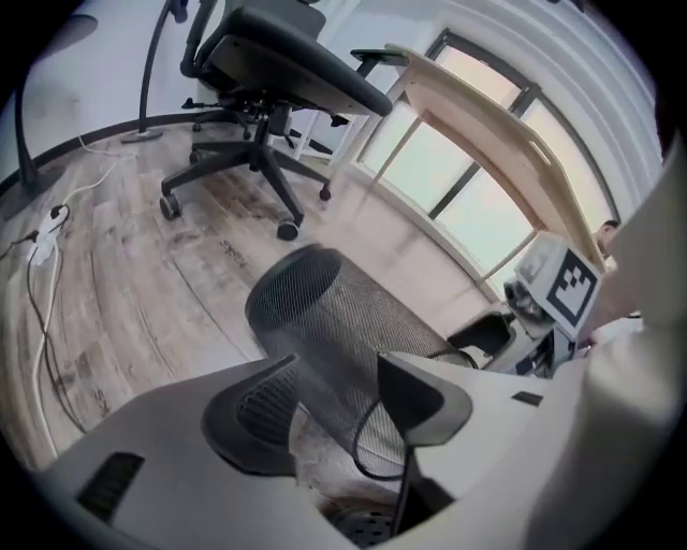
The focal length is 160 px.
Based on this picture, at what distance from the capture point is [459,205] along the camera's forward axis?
4.119 ft

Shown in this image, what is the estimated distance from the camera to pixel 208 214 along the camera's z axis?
0.384 meters

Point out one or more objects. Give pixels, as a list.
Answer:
- basket [333,333]
- wooden desk [483,117]
- office chair [268,66]

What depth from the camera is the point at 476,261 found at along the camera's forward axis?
1316mm

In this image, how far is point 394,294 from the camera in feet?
1.815

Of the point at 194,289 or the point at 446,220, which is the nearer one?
the point at 194,289

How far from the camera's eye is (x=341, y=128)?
46.94 inches

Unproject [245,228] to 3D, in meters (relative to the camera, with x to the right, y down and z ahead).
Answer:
(-0.283, -0.137, 0.423)

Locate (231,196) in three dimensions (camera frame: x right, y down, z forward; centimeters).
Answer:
(-39.3, -28.2, 47.5)

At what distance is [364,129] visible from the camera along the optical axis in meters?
0.551

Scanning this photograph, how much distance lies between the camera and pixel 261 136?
0.423 metres

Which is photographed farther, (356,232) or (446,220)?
(446,220)

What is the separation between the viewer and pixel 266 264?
38.7 centimetres

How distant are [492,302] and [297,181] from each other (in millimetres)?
1840

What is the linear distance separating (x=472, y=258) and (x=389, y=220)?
1.042 m

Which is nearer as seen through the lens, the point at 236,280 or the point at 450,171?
the point at 236,280

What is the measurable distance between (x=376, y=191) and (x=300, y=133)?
1.104m

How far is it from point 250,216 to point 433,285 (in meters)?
0.838
